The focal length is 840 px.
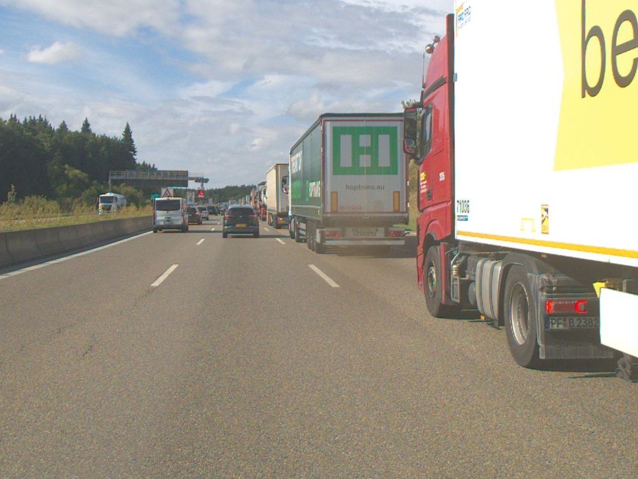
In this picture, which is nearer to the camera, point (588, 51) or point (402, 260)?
point (588, 51)

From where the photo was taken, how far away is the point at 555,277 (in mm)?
7843

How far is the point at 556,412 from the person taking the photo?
21.4ft

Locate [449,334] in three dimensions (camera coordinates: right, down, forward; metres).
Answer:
(1.57, 1.09, 10.41)

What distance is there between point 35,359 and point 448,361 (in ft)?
13.7

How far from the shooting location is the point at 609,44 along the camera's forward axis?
20.9 ft

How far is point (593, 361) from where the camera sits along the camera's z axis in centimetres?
809

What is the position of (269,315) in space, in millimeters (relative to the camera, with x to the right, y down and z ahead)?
(-692, 1013, 11880)

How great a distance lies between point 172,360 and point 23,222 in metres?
21.1

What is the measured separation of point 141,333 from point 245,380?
10.2ft

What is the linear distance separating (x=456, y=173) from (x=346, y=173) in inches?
534

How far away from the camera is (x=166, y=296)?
14323 mm

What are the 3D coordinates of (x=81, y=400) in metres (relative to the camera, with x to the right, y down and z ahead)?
(-1.90, 1.23, 6.69)

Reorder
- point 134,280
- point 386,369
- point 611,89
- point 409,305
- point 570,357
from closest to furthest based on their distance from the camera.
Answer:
1. point 611,89
2. point 570,357
3. point 386,369
4. point 409,305
5. point 134,280

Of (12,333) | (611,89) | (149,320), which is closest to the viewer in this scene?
(611,89)

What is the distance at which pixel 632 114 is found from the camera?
6.00 metres

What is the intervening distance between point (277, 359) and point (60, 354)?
2.26m

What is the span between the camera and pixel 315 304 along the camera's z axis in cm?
1328

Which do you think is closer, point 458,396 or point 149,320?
point 458,396

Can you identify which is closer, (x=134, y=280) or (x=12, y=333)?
(x=12, y=333)

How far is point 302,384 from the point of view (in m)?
7.33

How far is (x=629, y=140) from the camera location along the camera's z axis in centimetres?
607

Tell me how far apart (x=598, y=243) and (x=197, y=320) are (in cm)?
609
